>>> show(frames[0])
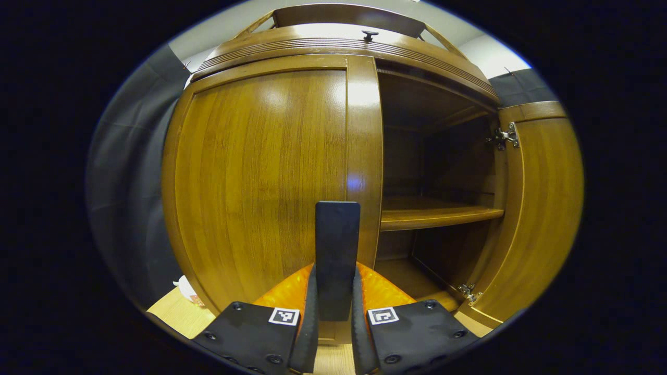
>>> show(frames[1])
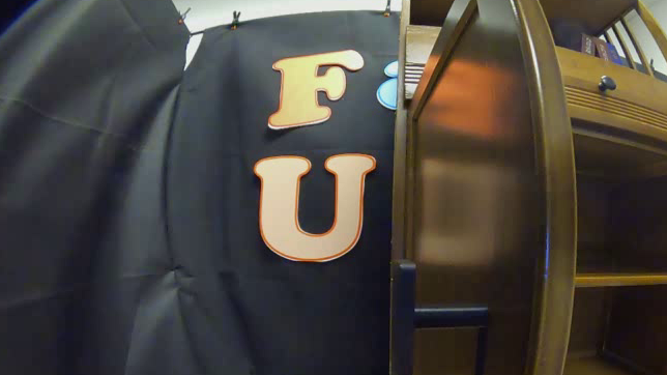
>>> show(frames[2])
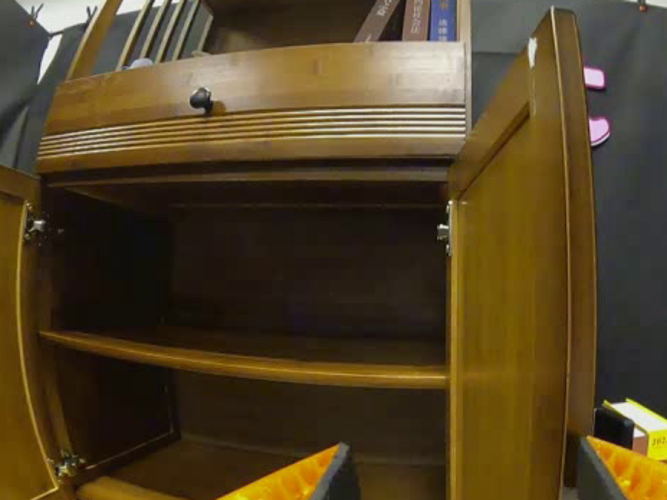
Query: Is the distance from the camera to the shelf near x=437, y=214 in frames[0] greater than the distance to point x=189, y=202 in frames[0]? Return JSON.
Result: {"answer": true}
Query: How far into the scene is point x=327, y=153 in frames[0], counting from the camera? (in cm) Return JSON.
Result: {"answer_cm": 14.0}
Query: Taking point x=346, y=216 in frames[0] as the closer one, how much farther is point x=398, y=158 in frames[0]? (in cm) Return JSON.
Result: {"answer_cm": 35.6}
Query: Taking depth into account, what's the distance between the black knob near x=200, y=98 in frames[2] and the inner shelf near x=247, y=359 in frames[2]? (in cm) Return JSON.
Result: {"answer_cm": 33.5}
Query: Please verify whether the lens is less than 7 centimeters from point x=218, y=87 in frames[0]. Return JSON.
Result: {"answer": false}
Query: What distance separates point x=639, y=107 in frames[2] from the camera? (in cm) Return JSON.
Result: {"answer_cm": 89.4}
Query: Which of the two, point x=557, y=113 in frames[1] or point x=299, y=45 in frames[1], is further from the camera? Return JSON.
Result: {"answer": "point x=299, y=45 in frames[1]"}
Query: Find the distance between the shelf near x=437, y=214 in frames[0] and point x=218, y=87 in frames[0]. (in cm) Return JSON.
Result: {"answer_cm": 34.1}
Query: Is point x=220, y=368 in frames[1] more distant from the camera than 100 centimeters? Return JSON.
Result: {"answer": false}
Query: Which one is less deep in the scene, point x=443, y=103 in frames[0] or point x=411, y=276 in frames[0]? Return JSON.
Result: {"answer": "point x=443, y=103 in frames[0]"}
